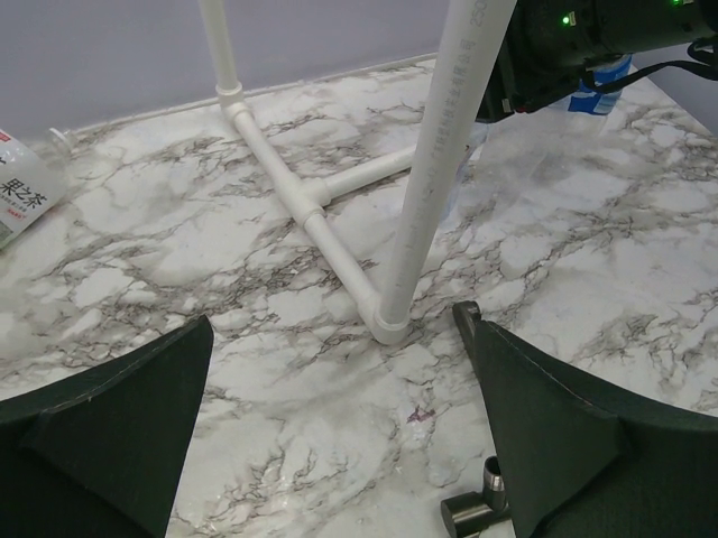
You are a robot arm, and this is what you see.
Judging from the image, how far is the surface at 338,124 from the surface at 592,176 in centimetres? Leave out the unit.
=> 35.0
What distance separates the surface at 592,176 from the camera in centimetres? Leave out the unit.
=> 58.1
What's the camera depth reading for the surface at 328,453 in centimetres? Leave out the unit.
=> 38.5
